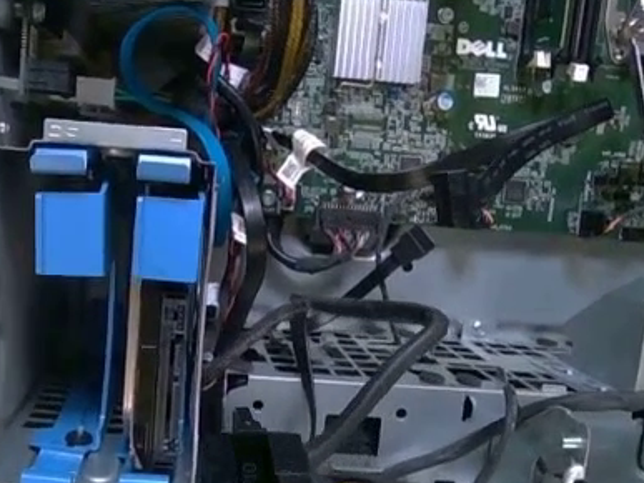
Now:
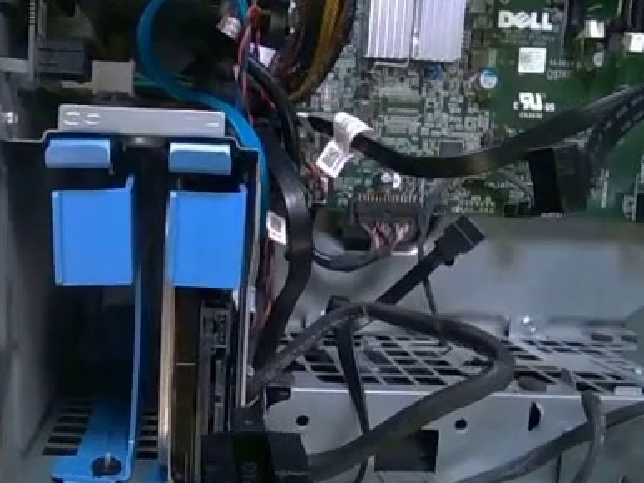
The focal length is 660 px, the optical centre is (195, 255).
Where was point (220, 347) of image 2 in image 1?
[178, 333]
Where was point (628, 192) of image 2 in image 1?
[573, 209]
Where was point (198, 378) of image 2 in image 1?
[159, 360]
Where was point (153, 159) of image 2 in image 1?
[128, 167]
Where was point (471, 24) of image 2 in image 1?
[432, 50]
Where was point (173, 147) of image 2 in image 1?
[141, 158]
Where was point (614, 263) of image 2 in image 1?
[560, 274]
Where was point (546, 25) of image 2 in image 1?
[501, 54]
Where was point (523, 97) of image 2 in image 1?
[478, 118]
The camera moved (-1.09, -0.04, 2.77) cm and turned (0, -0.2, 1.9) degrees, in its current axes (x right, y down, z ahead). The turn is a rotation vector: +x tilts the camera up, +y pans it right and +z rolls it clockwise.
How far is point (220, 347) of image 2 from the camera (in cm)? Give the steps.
In image 1: (178, 333)
Lens distortion: small
Without the rotation = (178, 333) rotated by (0, 0.2, -1.9) degrees = (183, 333)
Parallax in x = 183 - 220 = -37 px
Pixels from centre = 183 - 195 = -12 px
Depth = (focal length * move right - pixels from centre * move ahead) / parallax = (660 * (-1.09) - (-12) * 2.77) / (-37) = (-719.4 - (-33.24)) / (-37) = -686.16 / (-37) = 18.5 cm
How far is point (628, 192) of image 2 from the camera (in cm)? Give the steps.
In image 1: (573, 209)
Lens distortion: small
Without the rotation = (573, 209) rotated by (0, 0.2, -1.9) degrees = (574, 196)
Parallax in x = 574 - 628 = -54 px
Pixels from centre = 574 - 195 = 379 px
Depth = (focal length * move right - pixels from centre * move ahead) / parallax = (660 * (-1.09) - 379 * 2.77) / (-54) = (-719.4 - 1049.83) / (-54) = -1769.23 / (-54) = 32.8 cm
